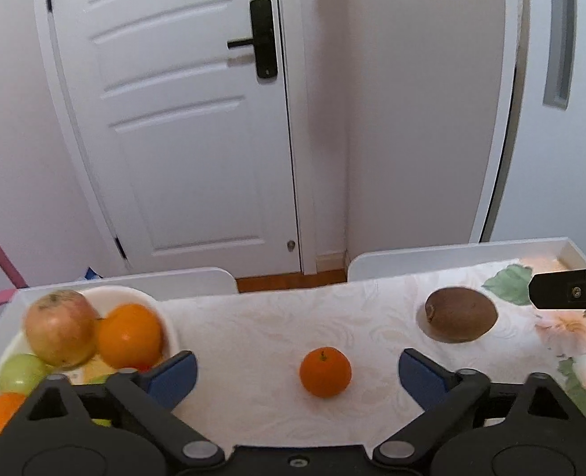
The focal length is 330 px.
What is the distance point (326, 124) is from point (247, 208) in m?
0.427

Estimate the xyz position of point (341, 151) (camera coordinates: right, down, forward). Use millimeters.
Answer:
(167, -307, 1141)

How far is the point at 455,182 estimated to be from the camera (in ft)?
1.349

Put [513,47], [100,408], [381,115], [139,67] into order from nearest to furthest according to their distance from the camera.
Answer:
[100,408], [513,47], [381,115], [139,67]

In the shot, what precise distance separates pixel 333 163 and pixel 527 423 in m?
1.157

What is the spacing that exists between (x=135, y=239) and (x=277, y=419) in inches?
49.58

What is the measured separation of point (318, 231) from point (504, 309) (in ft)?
3.526

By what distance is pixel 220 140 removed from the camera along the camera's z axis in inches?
42.74

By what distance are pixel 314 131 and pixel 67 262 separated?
0.978 metres

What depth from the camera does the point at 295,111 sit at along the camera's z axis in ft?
3.419

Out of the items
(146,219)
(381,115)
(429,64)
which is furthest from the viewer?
(146,219)

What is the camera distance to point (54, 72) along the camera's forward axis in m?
0.832

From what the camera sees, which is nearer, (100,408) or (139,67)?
(100,408)

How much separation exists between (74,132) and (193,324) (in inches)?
43.17

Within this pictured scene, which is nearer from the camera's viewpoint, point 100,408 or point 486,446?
point 486,446

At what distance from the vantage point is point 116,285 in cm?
29.2

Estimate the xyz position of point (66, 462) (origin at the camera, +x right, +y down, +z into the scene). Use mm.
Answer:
(-46, 42, 43)

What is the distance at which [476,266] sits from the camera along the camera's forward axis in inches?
12.04

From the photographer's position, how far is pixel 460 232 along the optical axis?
0.412m

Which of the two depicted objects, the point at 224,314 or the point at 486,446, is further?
the point at 224,314

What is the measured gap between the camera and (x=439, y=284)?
0.298 metres

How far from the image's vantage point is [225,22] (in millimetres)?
857

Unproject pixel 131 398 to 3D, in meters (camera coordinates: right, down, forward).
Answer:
(-0.044, 0.042, 0.074)
